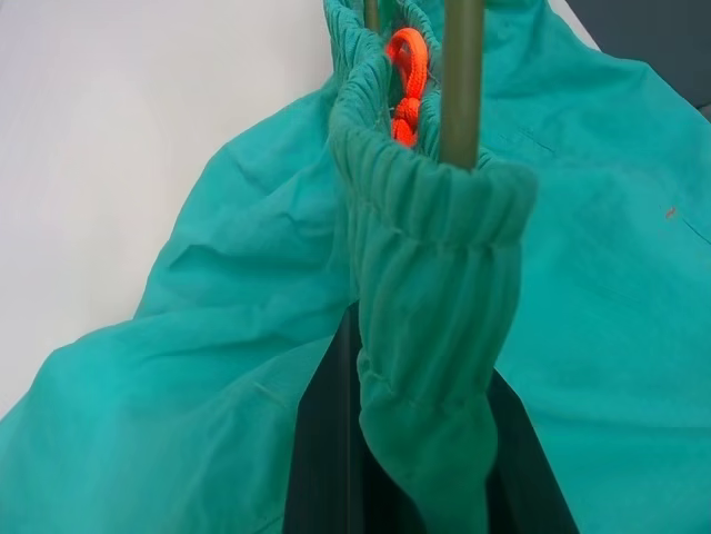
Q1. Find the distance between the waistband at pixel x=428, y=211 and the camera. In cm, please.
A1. The depth is 5.2 centimeters.

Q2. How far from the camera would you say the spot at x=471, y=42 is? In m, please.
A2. About 0.053 meters.

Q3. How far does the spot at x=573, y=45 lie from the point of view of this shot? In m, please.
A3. Somewhere near 0.190 meters.

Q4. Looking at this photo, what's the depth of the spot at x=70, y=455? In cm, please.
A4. I'd say 13.2 centimeters.

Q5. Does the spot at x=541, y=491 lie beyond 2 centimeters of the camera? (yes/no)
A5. yes

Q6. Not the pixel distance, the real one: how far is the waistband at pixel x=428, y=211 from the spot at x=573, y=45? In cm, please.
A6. Somewhere around 18.6 centimeters.

